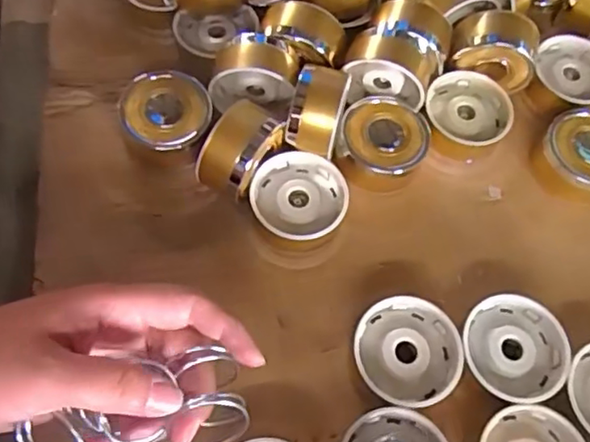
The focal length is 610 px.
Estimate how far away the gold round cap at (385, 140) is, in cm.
46.7
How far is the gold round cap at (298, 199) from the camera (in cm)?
44.0
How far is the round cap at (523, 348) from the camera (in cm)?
39.5
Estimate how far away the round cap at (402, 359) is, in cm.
39.2
